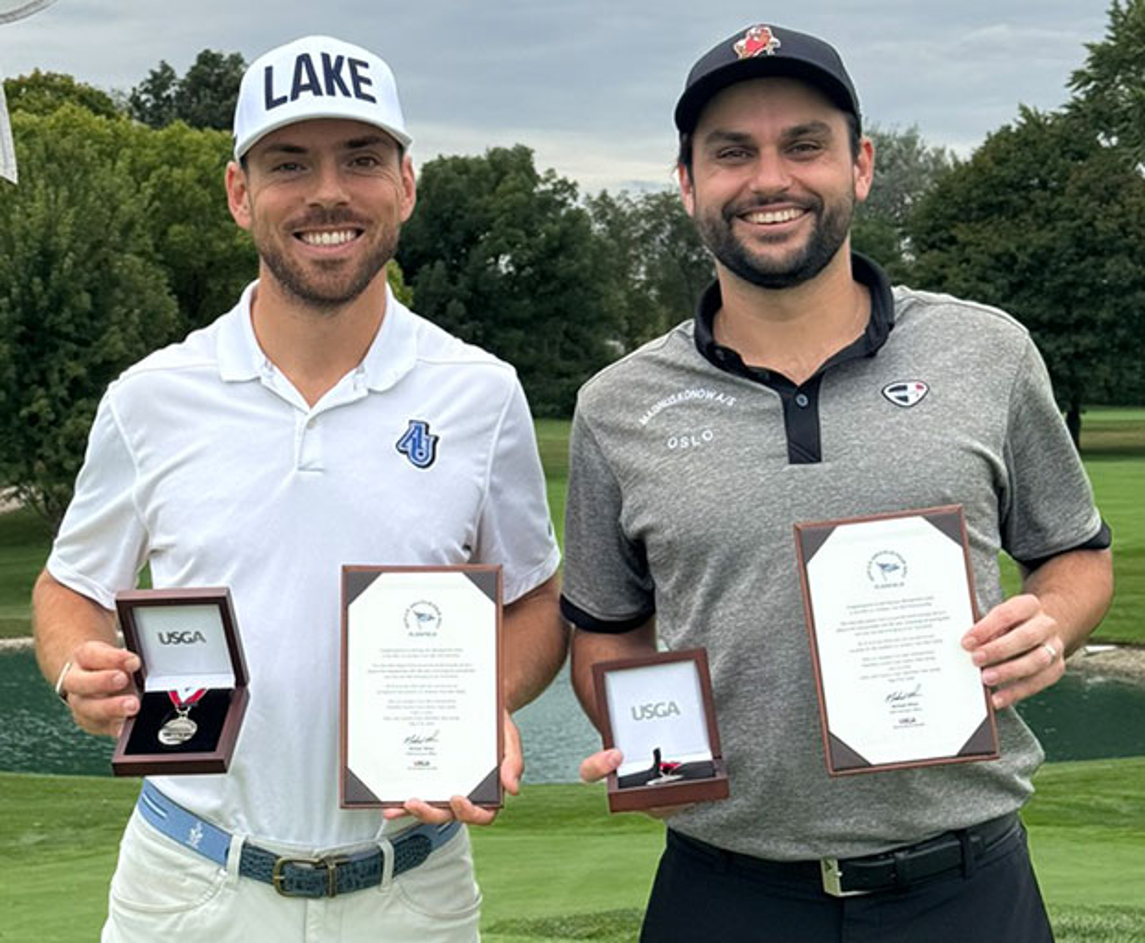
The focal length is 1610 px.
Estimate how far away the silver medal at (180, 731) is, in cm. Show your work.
Endpoints: (160, 743), (195, 720)
Real span ≈ 8.1 cm
Span in the image = √((195 − 160)² + (743 − 720)²) = 42 px
Distance = focal length × real span ÷ span in the image = 1610 × 8.1 ÷ 42 = 310.5 cm
